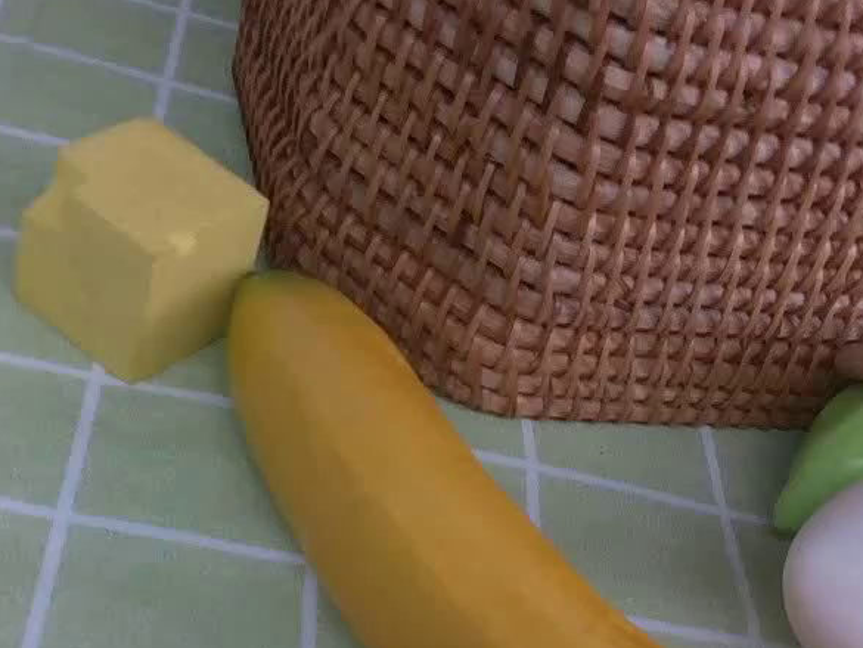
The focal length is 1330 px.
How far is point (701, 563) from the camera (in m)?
0.30
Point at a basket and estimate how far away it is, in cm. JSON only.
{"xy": [689, 182], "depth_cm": 27.1}
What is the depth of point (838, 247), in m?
0.29
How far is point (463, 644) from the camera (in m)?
0.23
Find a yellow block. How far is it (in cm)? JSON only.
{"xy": [139, 231], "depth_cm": 25.9}
